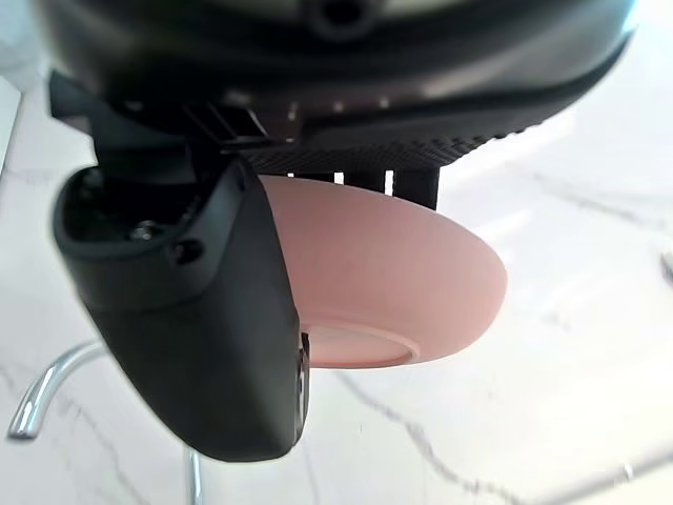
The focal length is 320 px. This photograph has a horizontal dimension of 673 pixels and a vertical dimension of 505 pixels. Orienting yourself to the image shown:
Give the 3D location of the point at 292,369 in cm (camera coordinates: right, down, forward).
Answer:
(-1.2, 2.9, 8.3)

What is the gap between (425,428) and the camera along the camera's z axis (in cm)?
42.5

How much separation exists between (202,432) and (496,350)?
46.0 centimetres

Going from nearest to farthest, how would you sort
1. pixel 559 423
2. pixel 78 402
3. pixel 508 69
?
pixel 508 69, pixel 559 423, pixel 78 402

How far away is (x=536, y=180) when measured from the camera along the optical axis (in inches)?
21.24

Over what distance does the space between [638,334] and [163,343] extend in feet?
1.84

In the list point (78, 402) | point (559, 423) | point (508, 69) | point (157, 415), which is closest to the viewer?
point (508, 69)

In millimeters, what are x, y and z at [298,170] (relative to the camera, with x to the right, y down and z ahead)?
(-11, -23, 83)

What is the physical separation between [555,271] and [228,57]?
21.52 inches

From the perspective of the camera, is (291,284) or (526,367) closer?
(291,284)

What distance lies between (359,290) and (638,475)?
1.555 ft

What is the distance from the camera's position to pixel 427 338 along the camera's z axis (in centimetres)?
10.1

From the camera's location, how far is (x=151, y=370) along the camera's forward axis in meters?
0.06

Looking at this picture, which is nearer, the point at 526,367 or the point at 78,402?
the point at 526,367

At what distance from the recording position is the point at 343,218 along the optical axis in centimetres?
8.2

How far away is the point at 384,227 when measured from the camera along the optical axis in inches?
3.33

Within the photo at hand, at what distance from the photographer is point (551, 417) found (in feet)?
1.30

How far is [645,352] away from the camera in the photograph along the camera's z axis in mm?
400

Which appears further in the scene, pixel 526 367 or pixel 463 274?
pixel 526 367

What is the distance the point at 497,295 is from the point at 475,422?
387 millimetres

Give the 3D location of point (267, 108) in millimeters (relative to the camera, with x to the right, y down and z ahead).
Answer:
(-11, -23, 49)

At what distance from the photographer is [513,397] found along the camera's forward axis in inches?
16.38

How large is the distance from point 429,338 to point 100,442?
66.4 cm
